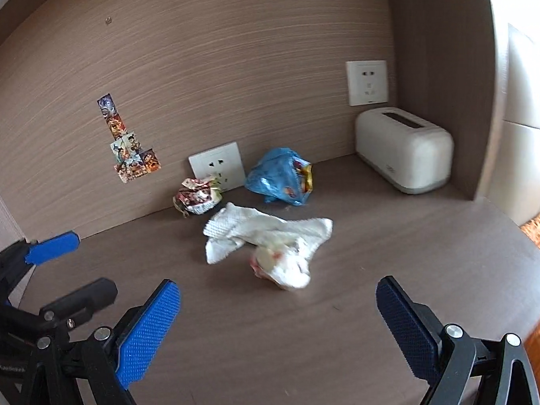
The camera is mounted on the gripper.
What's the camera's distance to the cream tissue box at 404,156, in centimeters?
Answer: 30
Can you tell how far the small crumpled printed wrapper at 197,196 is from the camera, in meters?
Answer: 0.37
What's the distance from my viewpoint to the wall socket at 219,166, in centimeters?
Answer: 41
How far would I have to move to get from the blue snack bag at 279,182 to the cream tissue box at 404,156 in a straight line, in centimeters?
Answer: 18
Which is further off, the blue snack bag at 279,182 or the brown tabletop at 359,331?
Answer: blue snack bag
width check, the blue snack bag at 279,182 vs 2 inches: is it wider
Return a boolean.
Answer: True
